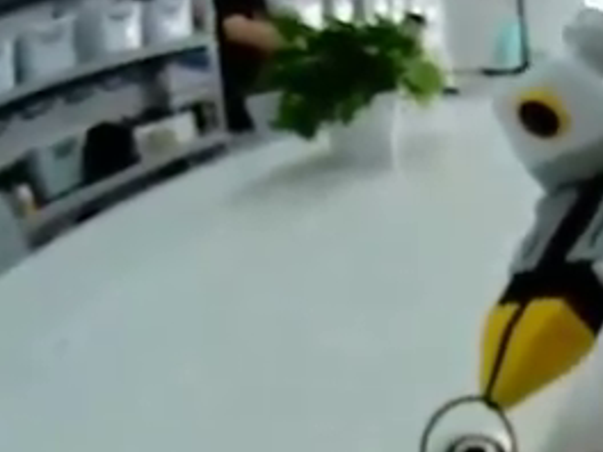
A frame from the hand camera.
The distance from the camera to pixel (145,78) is 271.0cm.
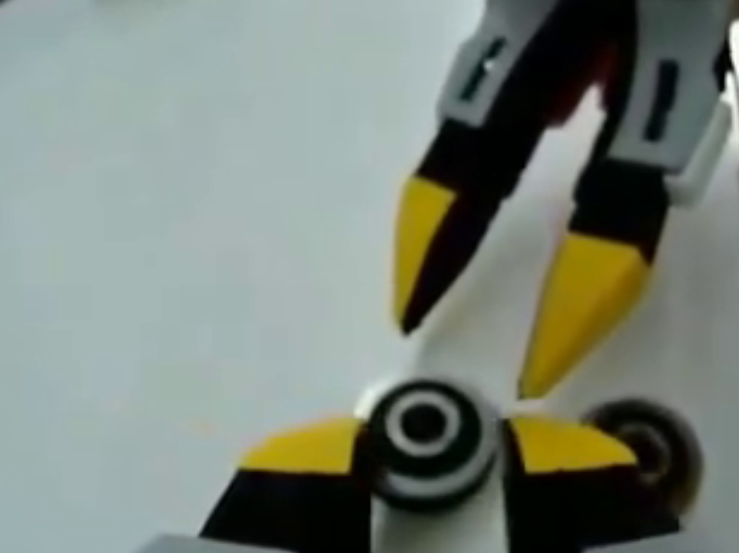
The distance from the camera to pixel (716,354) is 15.8cm.
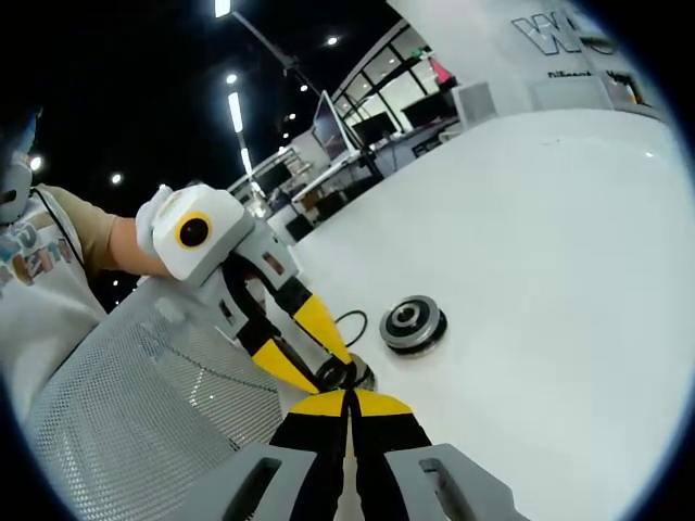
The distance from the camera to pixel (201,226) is 11.1cm.
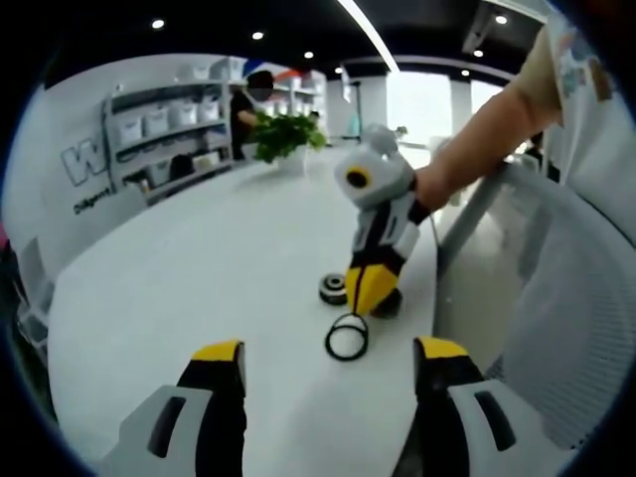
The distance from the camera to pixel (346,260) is 33.0cm.
